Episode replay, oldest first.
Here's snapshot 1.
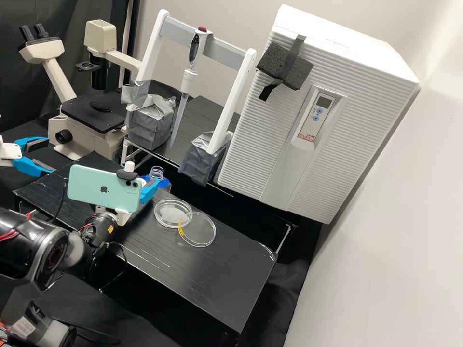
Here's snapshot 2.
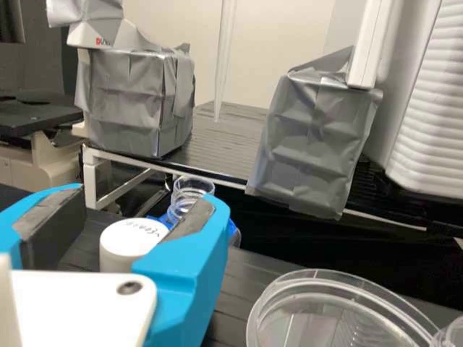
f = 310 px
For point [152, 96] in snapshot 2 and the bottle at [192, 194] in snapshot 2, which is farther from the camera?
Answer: point [152, 96] in snapshot 2
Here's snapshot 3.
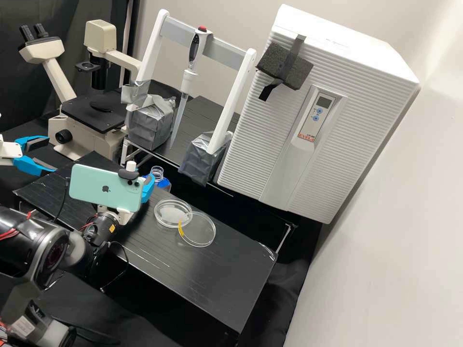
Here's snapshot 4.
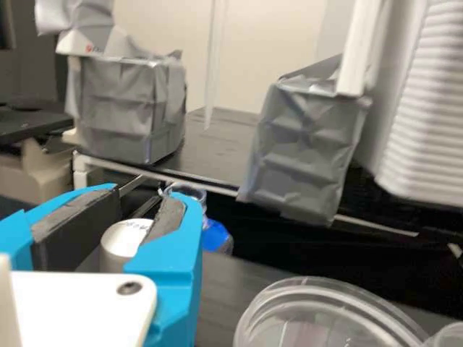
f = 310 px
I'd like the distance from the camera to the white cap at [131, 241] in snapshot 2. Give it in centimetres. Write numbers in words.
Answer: eighteen centimetres
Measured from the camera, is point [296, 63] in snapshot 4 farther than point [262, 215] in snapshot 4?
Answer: yep
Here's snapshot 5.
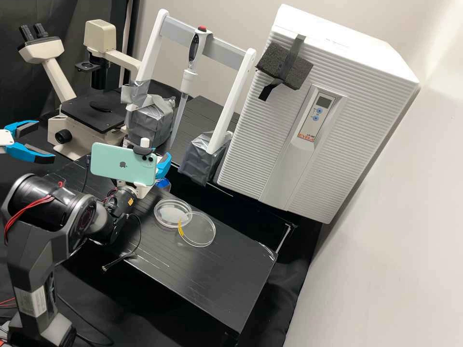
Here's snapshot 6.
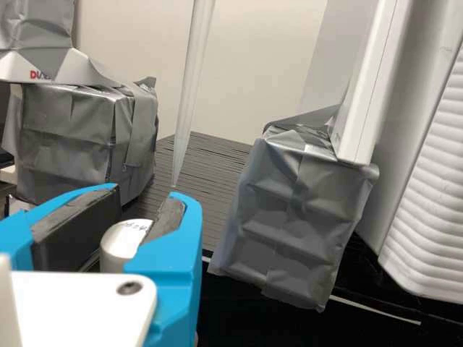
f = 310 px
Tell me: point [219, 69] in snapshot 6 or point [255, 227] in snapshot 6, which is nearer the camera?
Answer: point [255, 227] in snapshot 6
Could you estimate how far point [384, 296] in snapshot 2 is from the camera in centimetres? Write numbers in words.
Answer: seventeen centimetres
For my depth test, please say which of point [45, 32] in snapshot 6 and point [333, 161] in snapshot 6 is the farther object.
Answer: point [45, 32] in snapshot 6
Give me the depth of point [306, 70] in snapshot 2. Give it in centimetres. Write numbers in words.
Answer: twenty-eight centimetres
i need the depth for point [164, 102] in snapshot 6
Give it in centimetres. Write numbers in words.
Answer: eighty-four centimetres
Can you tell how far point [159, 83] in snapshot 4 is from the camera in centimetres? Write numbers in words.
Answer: thirty-four centimetres
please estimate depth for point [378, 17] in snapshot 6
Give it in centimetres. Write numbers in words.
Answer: twenty centimetres
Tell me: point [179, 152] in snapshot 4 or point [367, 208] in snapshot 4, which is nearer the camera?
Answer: point [367, 208] in snapshot 4
